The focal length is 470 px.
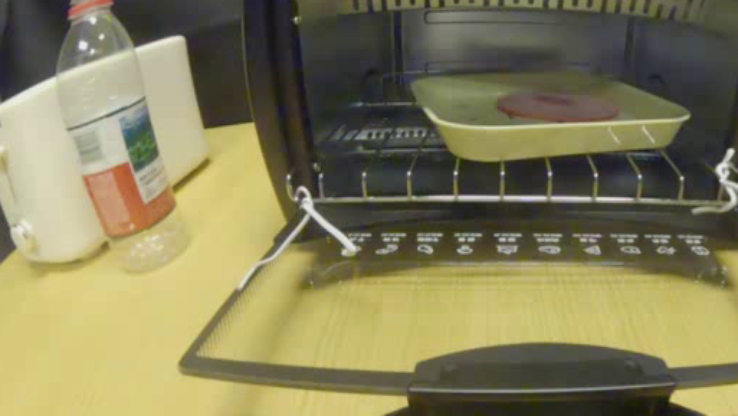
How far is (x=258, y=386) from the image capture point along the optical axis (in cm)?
21.0

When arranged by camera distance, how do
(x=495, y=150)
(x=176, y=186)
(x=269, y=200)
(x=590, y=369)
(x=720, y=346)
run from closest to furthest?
1. (x=590, y=369)
2. (x=720, y=346)
3. (x=495, y=150)
4. (x=269, y=200)
5. (x=176, y=186)

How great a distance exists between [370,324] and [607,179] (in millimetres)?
167

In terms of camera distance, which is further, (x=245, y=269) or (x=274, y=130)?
(x=245, y=269)

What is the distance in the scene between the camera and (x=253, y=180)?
45.5 centimetres

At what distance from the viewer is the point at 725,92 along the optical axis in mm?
206

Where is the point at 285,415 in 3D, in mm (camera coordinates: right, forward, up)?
(-45, 190, -103)

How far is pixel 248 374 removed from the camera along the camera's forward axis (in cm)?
16.3

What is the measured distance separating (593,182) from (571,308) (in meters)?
0.09

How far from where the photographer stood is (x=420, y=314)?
23.6 cm

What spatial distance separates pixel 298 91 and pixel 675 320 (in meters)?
0.26

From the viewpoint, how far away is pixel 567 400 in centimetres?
12.9

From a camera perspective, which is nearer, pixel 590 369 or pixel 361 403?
pixel 590 369

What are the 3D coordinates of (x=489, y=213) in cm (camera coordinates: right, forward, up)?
(7.0, 26.2, -0.3)

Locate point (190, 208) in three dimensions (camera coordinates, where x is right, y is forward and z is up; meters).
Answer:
(-0.175, 0.425, 0.005)

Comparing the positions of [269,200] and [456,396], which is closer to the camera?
[456,396]

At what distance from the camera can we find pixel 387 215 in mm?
278

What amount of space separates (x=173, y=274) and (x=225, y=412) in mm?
157

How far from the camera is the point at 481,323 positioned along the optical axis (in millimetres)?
222

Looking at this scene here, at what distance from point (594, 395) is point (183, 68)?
20.07 inches

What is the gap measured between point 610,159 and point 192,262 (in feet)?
0.99

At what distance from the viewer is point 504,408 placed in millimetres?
135

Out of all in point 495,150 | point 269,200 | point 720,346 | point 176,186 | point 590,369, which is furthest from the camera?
point 176,186
